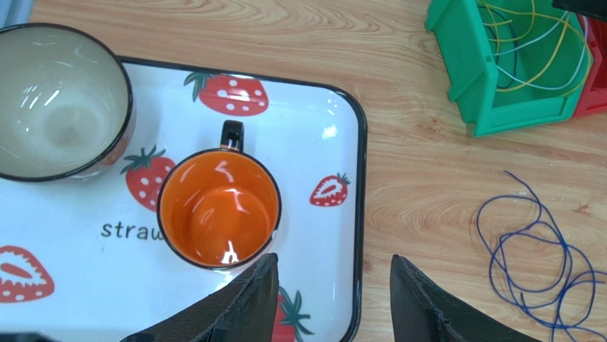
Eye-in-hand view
Keeping the cream bowl seen at (37, 111) still, would the gripper need to go left to be in line with it?
a: Yes b: No

a

The strawberry-print tray seen at (59, 266): which way does the orange mug have to move to get there, right or left?
a: right b: left

b

Which is it in the photo: is the orange mug up or down from the strawberry-print tray seen at (59, 266)?
a: up b: down

a

Going by the picture alone, is the strawberry-print tray seen at (59, 266) up or down from the cream bowl seen at (37, 111)? Choose one.
a: up b: down

b

